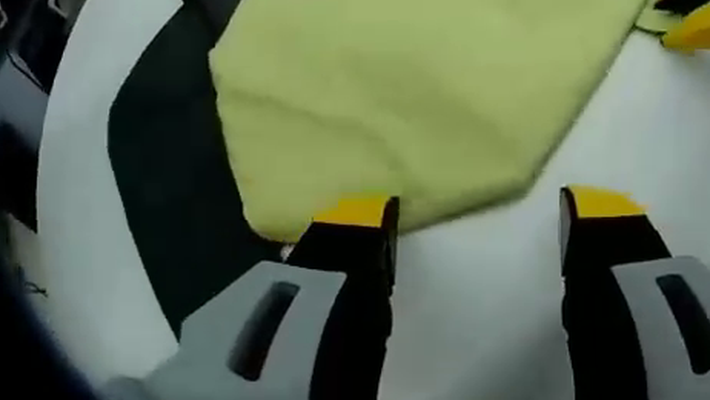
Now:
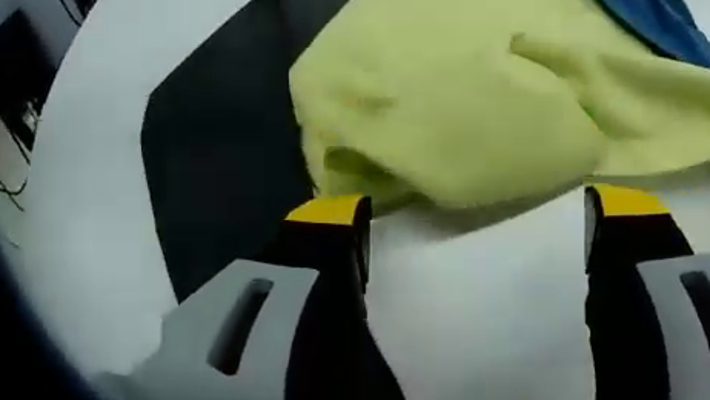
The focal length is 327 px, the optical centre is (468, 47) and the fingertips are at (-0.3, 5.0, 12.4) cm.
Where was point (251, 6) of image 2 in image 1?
[181, 17]
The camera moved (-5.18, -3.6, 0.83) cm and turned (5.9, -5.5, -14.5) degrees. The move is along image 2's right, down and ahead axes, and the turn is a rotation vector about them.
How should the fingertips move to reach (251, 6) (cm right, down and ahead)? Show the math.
Same point in image 1: (181, 17)
Lens distortion: too large to triangulate
Depth by eye ≈ 21.7 cm
Right of the camera ≈ -17.3 cm
Down from the camera ≈ -3.2 cm
Offset = (right, down, depth) - fingertips = (-17.3, -3.2, 21.7) - (-0.3, 5.0, 12.4) = (-17.0, -8.2, 9.3) cm
Between the fingers? no
